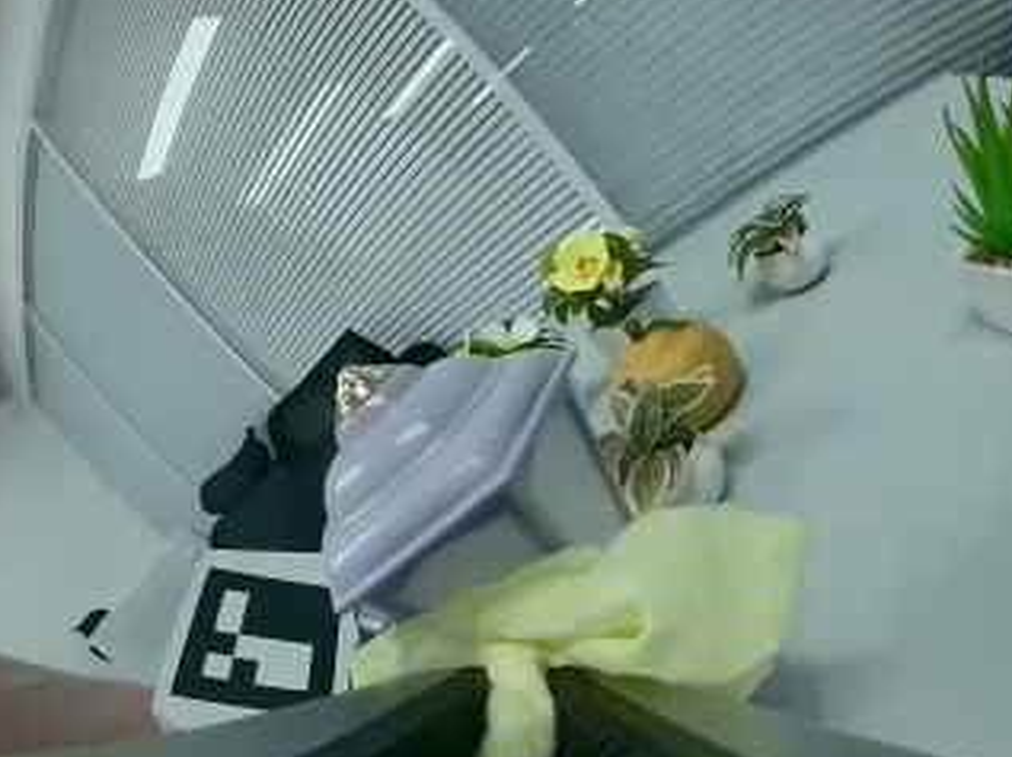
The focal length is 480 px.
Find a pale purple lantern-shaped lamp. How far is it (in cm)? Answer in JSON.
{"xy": [454, 483], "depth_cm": 8.1}
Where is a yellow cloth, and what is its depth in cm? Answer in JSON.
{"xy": [640, 614], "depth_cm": 9.0}
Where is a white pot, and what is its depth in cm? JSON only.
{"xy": [783, 273], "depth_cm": 35.9}
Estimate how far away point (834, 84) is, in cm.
56.2
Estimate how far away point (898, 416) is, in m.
0.216
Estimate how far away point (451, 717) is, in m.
0.072
